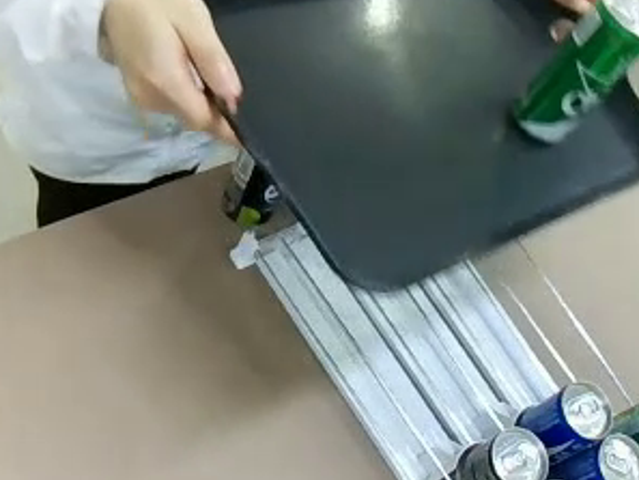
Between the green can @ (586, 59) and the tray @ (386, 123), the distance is 0.172 meters.
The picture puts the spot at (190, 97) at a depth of 0.496 meters.
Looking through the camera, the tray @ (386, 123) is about 0.595 meters away.
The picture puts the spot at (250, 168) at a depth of 0.692 meters.
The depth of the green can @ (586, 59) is 0.592 meters.
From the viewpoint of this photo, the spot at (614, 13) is 0.567 meters away.
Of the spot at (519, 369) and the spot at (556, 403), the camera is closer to the spot at (556, 403).
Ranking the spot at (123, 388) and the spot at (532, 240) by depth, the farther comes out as the spot at (532, 240).
